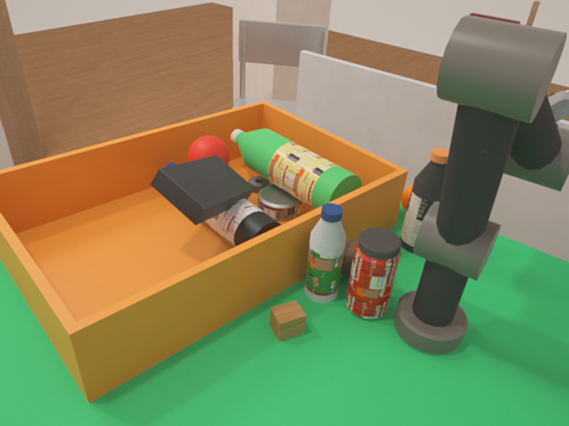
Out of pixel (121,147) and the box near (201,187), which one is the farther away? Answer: pixel (121,147)
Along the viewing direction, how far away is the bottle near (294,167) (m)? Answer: 0.851
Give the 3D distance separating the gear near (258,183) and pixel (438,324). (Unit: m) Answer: 0.466
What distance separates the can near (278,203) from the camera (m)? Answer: 0.886
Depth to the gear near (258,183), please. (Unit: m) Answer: 0.974
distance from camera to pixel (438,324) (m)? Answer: 0.656
